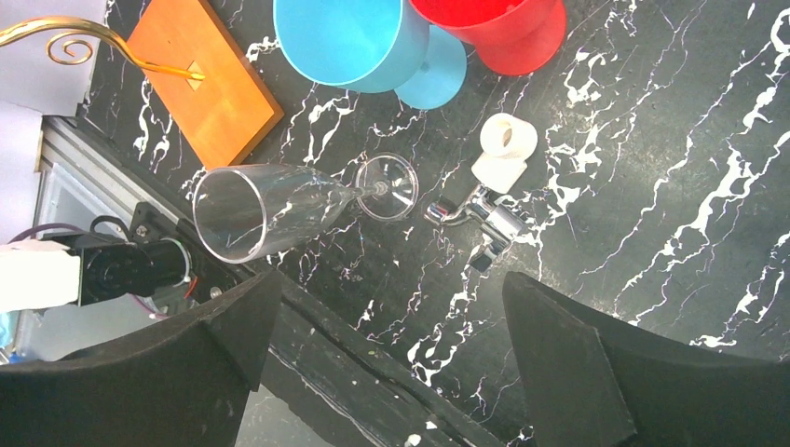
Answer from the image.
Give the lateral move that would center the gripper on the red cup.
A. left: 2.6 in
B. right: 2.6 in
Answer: B
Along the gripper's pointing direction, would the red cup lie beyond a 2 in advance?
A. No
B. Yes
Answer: B
